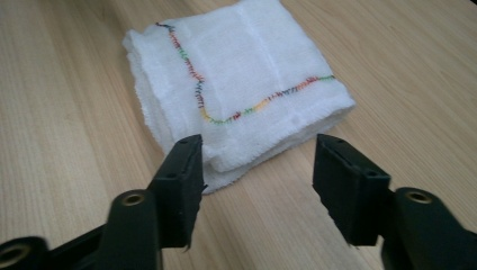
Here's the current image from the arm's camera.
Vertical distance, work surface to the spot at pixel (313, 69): 3.4 cm
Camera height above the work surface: 15.6 cm
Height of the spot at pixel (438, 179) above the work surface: 0.0 cm
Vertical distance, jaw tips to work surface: 5.7 cm
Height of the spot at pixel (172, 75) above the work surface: 2.8 cm
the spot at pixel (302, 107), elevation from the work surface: 2.7 cm
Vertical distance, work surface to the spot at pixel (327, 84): 3.2 cm
